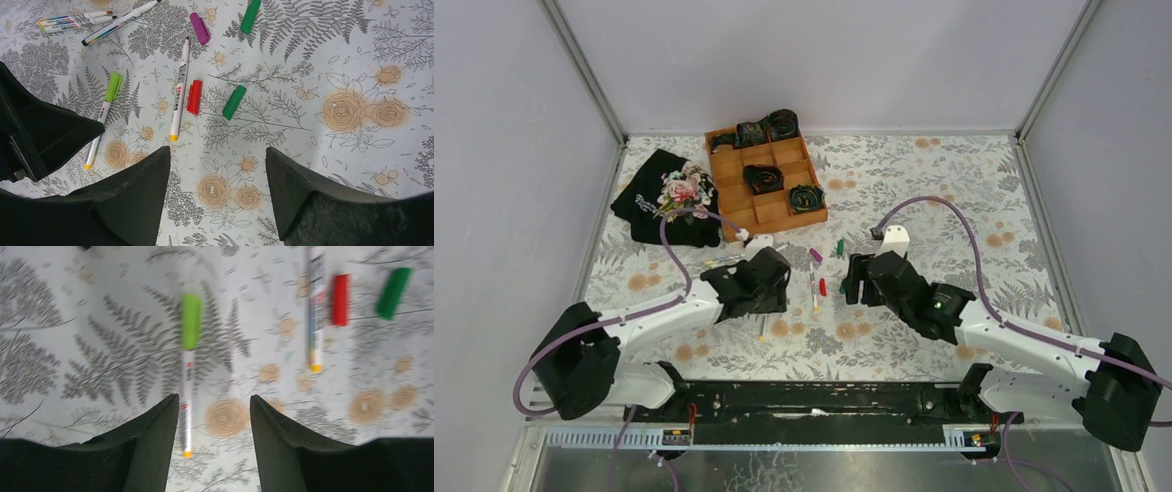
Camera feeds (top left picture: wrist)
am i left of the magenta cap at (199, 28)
No
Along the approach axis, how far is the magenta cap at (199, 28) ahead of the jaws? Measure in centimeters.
18.5 cm
